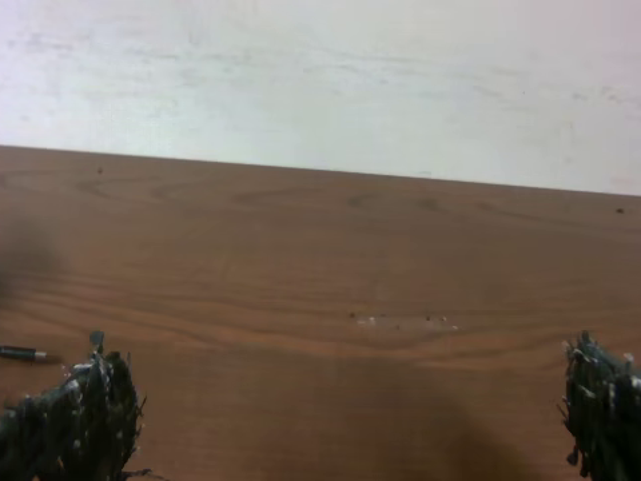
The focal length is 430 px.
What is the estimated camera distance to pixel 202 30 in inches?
20.88

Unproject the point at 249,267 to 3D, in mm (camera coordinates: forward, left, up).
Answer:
(410, 66, -25)

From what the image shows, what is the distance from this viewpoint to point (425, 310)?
1.183 ft

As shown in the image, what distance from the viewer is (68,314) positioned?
13.89 inches

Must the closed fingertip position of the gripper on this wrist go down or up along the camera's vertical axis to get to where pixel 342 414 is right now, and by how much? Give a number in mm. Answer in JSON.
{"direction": "down", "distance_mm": 77}

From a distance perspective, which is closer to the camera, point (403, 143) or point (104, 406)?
point (104, 406)

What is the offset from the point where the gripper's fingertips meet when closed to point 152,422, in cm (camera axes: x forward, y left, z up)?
(17.7, 10.7, -7.8)

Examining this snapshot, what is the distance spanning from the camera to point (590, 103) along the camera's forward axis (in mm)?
538

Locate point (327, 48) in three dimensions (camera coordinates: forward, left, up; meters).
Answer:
(0.530, -0.010, 0.236)

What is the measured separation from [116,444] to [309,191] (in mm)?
468

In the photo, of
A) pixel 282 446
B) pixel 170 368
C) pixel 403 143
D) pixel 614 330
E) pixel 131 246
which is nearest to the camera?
pixel 282 446

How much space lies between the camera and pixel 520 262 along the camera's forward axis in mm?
422

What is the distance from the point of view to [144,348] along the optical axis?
324 mm

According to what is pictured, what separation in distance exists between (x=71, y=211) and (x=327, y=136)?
12.63 inches

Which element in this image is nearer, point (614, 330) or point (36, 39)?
point (614, 330)

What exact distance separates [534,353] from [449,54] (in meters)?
0.374

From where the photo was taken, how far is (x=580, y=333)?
0.338 metres

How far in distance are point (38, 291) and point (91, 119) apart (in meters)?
0.316

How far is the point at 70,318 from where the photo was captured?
34.8 cm

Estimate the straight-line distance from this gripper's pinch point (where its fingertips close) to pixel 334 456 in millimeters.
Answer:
183

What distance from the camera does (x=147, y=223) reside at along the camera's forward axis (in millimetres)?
473

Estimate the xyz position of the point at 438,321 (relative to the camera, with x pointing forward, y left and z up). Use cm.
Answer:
(35.0, -9.7, -6.6)

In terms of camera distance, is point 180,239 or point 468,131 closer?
point 180,239

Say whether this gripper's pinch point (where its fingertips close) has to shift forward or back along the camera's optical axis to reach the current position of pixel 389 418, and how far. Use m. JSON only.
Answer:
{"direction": "forward", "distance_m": 0.179}

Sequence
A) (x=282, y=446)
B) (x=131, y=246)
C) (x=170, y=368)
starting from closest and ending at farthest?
(x=282, y=446), (x=170, y=368), (x=131, y=246)

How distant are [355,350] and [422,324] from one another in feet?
0.206

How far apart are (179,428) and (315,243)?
22.4 centimetres
